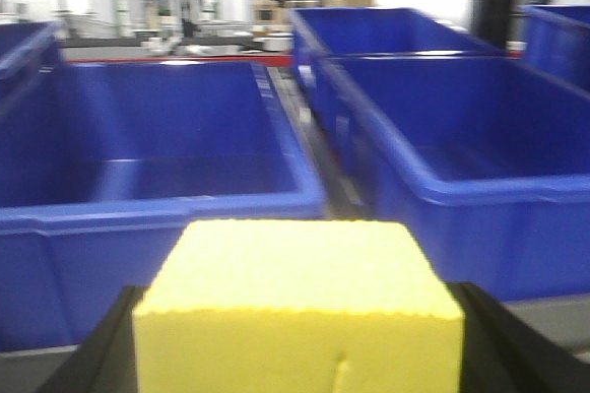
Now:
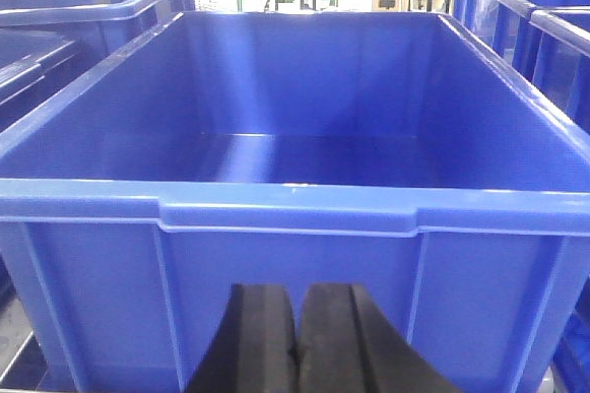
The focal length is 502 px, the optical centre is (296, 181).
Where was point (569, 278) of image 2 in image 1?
hidden
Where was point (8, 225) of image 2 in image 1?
out of view
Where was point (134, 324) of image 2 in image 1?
[28, 300]
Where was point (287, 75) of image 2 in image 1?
[146, 111]
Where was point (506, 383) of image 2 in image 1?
hidden
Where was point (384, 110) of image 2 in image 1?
[226, 133]
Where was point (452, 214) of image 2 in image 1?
[210, 211]
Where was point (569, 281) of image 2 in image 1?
hidden
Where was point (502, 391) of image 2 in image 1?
hidden
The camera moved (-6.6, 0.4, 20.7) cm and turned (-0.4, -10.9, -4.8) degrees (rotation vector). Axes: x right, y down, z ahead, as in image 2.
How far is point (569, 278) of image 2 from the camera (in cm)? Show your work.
In image 1: hidden, so can't triangulate
Depth ≈ 26.3 cm
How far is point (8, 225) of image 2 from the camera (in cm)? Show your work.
In image 1: out of view, so can't triangulate
Depth ≈ 26.5 cm
